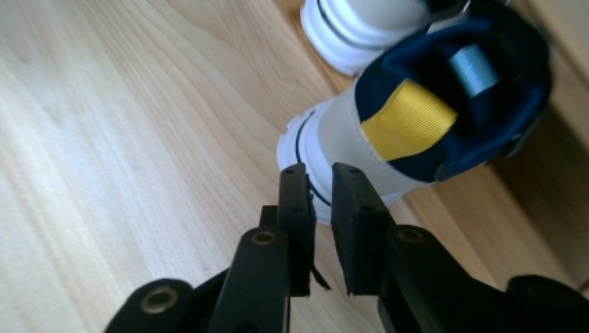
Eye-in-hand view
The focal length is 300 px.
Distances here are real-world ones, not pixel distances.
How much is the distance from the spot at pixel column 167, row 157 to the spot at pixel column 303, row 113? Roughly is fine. Approximately 10 centimetres.
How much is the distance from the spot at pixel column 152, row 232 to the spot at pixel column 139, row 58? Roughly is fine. Approximately 13 centimetres.
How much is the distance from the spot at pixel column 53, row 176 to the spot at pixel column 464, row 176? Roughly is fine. Approximately 29 centimetres.
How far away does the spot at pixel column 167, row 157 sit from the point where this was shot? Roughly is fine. Approximately 21 centimetres.
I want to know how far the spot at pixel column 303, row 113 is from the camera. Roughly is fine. Approximately 23 centimetres.
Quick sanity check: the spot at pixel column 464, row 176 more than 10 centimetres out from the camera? Yep.
